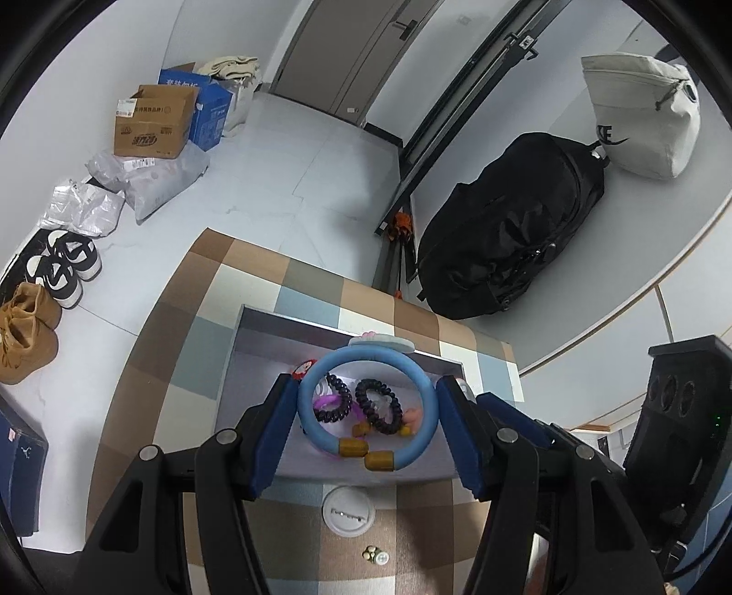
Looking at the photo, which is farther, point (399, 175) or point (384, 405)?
point (399, 175)

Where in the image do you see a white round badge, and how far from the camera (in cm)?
[348, 511], 17.0 cm

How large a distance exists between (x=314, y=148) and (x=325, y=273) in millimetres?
1413

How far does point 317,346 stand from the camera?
19.9cm

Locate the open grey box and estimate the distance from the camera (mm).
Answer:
[249,361], 203 mm

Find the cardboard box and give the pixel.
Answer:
(153, 121)

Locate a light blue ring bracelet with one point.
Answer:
(315, 420)

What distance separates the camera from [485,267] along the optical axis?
0.475 meters

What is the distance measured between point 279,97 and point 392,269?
188.9 centimetres

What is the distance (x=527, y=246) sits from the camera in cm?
41.0

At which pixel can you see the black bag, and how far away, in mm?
(507,238), 424 mm

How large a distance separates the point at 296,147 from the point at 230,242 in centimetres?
134.3

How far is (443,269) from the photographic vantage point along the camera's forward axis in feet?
1.784

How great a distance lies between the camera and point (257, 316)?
0.169 meters

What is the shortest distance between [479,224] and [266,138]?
1.298 meters

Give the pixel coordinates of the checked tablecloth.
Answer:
(150,403)

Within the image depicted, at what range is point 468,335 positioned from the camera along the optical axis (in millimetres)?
355

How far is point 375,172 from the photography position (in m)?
1.541

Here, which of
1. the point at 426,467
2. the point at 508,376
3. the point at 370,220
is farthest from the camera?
the point at 370,220

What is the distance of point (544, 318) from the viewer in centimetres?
45.1

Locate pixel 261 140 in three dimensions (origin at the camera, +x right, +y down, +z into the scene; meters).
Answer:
(-0.538, -0.891, 1.195)

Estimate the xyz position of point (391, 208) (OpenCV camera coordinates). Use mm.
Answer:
(101, -392, 1016)

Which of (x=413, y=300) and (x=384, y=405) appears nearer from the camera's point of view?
(x=384, y=405)
